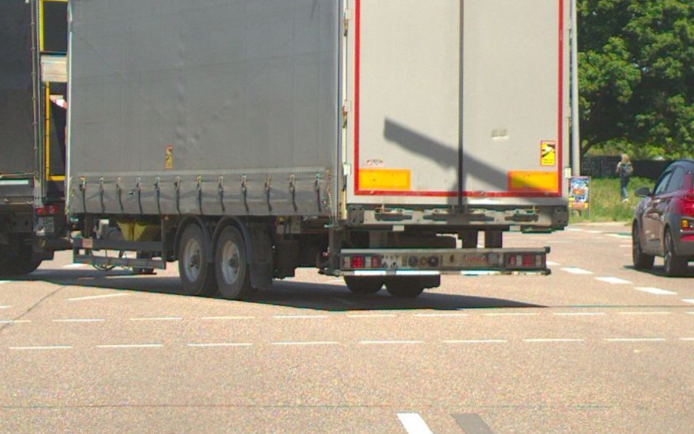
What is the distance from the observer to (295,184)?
26959mm

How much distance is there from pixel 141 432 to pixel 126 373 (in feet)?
12.2

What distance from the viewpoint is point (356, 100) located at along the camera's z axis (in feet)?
84.3

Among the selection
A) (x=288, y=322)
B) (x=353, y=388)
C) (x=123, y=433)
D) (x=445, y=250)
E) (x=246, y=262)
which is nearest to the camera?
(x=123, y=433)

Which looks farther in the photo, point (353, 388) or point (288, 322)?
point (288, 322)

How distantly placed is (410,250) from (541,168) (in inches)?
60.1

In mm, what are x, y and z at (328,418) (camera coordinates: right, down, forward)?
(-102, 1137, 15325)

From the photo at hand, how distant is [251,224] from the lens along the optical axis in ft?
93.4

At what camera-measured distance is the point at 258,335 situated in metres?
22.1

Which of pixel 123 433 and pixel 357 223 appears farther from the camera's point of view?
pixel 357 223

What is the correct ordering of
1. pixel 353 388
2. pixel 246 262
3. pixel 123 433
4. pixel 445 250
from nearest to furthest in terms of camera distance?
pixel 123 433, pixel 353 388, pixel 445 250, pixel 246 262

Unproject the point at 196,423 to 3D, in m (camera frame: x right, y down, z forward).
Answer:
(-0.84, 1.14, 14.99)

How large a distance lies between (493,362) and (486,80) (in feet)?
22.8

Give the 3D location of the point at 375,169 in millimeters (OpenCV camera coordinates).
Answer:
(265, -443, 25473)

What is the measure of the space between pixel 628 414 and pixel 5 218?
20.1m

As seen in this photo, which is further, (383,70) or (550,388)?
(383,70)

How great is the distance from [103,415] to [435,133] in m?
10.8

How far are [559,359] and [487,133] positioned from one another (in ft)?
21.6

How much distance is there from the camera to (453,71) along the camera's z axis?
84.8ft

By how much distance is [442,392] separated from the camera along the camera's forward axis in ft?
55.5

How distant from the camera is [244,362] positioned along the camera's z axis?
19.2 metres

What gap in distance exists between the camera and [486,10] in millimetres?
25995

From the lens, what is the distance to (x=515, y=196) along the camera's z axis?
85.9ft
